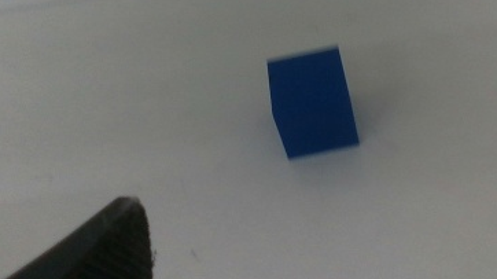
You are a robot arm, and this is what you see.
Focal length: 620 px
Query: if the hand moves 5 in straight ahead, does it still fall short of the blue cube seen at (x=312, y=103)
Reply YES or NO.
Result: YES
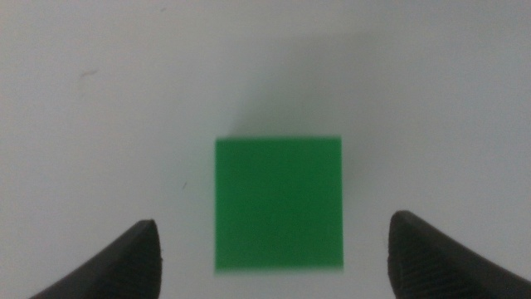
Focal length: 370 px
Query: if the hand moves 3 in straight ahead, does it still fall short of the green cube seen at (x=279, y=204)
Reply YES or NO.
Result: NO
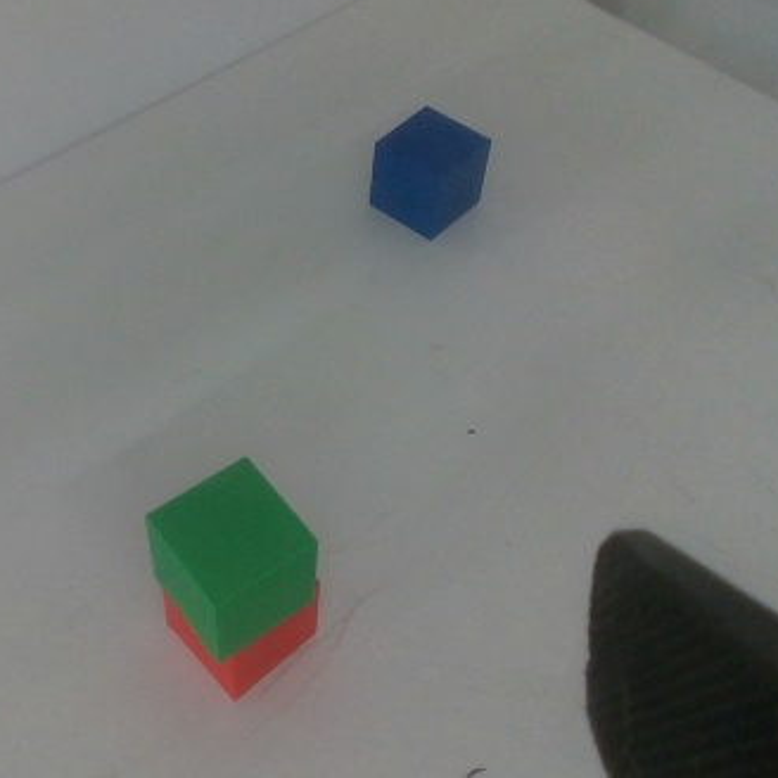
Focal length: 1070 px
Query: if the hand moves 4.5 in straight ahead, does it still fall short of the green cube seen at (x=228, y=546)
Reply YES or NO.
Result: YES
